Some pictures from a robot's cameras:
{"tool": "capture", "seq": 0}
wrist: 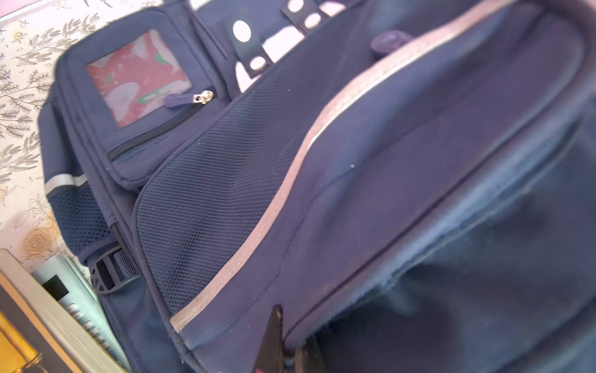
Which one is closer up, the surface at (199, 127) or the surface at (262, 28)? The surface at (199, 127)
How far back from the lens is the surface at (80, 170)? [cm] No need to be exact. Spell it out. Twenty centimetres
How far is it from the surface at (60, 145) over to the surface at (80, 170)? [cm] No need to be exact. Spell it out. Four centimetres
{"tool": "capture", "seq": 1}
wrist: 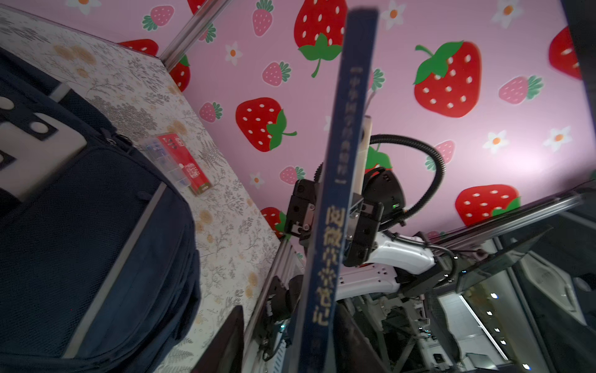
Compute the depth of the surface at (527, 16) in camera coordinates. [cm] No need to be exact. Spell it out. Fifty-one centimetres
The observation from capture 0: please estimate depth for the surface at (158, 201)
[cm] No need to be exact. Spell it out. Fifteen centimetres
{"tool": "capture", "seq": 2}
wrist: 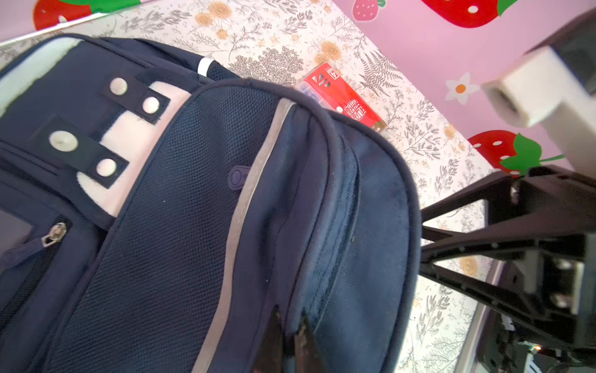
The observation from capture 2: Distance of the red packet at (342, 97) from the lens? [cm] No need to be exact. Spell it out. Thirty-nine centimetres
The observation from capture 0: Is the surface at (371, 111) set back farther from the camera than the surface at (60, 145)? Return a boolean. False
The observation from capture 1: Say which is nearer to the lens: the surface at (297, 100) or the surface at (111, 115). The surface at (111, 115)
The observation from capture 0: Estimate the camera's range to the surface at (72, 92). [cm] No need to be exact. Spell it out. Nineteen centimetres
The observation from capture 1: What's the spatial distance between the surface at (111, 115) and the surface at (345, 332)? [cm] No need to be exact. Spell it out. Fifty-seven centimetres
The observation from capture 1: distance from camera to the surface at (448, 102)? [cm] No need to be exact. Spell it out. Sixty centimetres
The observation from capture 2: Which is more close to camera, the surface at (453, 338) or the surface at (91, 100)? The surface at (91, 100)
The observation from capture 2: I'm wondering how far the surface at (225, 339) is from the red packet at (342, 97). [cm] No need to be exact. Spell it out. Thirty-nine centimetres
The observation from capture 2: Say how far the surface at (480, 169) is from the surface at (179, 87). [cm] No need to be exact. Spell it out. Fifty-seven centimetres
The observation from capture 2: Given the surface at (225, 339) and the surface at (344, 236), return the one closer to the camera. The surface at (344, 236)
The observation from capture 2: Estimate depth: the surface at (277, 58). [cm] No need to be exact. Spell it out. Thirty-eight centimetres
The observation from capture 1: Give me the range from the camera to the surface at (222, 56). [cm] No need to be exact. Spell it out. Sixty-nine centimetres
